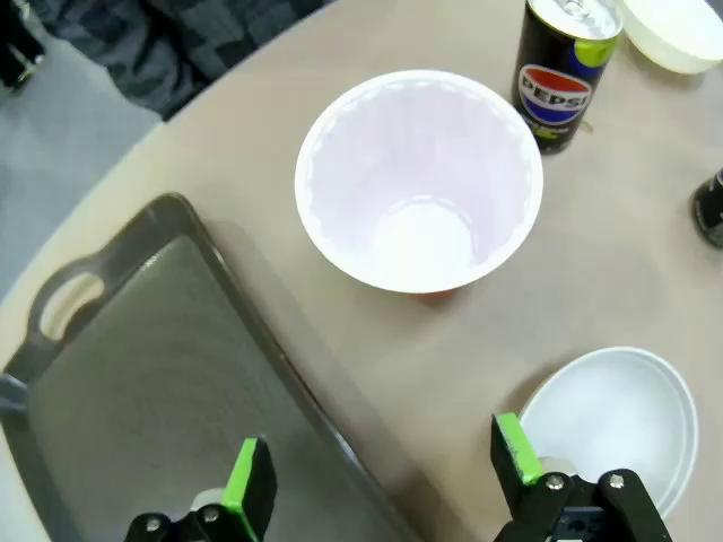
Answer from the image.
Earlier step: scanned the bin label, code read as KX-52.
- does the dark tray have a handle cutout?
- yes, near one corner
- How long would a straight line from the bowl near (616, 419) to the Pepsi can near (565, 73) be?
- 19.3 centimeters.
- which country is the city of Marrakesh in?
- Morocco
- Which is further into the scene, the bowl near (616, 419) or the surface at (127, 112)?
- The surface at (127, 112).
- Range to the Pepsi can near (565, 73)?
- 17.5 centimeters.
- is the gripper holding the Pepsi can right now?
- no, it isn't
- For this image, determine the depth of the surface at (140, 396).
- 23.6 centimeters.
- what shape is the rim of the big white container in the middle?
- round
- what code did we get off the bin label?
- The bin label code was KX-52.
